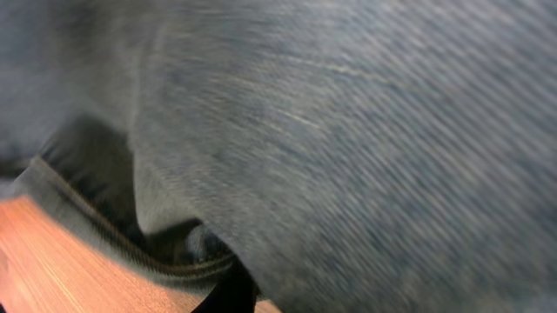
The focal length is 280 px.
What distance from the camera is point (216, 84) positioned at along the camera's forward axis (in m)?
0.107

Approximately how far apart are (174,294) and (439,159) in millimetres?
151

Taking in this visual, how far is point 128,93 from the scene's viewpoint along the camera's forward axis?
5.49 inches

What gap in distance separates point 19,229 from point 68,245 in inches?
5.76

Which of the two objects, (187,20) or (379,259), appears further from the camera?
(187,20)

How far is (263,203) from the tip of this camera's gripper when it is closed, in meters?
0.019

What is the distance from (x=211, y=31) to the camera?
10.4 cm

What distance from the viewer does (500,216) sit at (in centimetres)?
6.6

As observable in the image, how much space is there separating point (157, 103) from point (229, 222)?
0.063m

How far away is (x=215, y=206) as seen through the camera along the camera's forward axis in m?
0.115

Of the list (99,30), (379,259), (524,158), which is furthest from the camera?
(99,30)

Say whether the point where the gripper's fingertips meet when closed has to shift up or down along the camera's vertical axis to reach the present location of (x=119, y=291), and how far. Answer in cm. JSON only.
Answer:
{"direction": "down", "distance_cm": 6.2}

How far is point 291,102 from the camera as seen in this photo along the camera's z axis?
0.092 meters

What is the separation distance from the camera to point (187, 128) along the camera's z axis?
119 millimetres

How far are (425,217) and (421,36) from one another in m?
0.046

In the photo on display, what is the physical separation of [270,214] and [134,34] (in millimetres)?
103

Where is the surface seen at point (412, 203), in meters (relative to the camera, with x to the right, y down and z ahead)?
(0.037, 0.013, 0.076)

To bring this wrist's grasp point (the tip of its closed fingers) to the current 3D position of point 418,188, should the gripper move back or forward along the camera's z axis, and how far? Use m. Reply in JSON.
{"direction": "back", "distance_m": 0.021}

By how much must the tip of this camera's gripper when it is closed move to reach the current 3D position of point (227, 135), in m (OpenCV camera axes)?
(-0.018, -0.043, 0.013)

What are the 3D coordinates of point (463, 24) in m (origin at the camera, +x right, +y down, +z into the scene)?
(0.043, -0.030, 0.064)

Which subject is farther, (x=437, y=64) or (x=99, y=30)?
(x=99, y=30)

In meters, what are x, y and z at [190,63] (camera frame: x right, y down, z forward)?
(-0.034, -0.037, 0.113)

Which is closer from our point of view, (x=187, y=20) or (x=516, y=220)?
(x=516, y=220)

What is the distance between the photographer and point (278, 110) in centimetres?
9.5

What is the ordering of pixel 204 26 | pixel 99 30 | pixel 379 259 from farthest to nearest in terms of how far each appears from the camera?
1. pixel 99 30
2. pixel 204 26
3. pixel 379 259

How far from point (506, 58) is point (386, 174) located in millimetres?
37

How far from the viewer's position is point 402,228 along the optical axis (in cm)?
7.8
